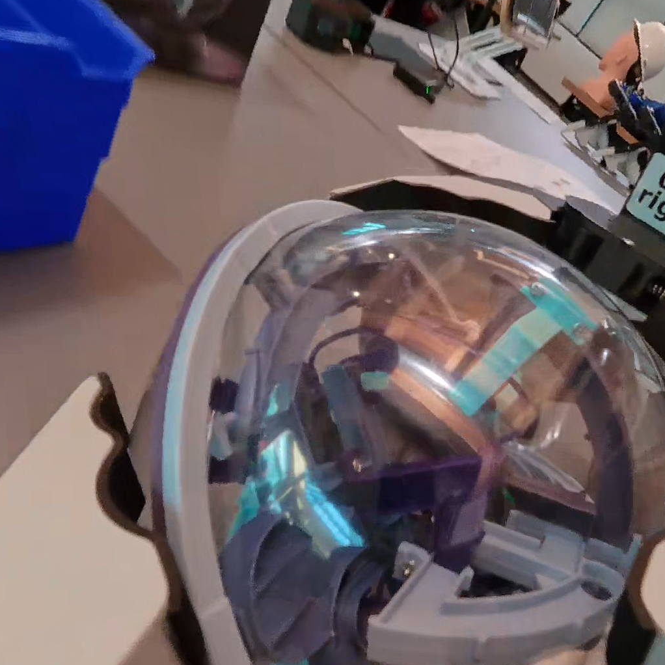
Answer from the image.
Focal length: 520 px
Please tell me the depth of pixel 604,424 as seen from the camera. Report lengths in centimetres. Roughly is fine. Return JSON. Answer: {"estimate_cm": 12}
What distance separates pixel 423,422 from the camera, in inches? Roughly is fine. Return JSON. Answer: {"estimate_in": 4}
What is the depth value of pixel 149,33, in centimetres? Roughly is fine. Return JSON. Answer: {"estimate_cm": 46}
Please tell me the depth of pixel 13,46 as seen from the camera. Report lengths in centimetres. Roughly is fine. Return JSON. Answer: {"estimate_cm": 20}
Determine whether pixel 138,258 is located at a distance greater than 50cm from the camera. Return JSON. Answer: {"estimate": false}
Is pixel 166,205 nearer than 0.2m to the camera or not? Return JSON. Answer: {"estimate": false}
